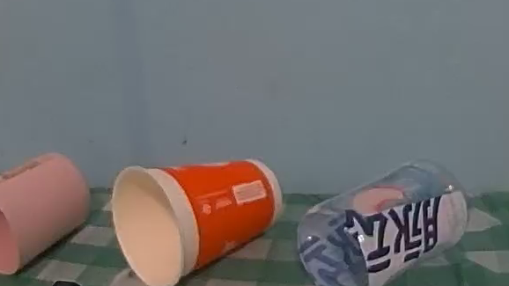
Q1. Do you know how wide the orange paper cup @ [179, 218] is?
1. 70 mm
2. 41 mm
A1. 1. 70 mm

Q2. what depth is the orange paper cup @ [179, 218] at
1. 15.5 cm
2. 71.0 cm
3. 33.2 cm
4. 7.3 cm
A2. 3. 33.2 cm

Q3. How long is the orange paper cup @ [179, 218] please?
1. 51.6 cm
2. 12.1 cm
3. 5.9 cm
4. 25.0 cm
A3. 2. 12.1 cm

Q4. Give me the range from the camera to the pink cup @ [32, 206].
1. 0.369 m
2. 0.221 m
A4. 1. 0.369 m

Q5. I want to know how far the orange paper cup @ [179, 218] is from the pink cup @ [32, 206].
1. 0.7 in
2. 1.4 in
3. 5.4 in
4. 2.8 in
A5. 3. 5.4 in

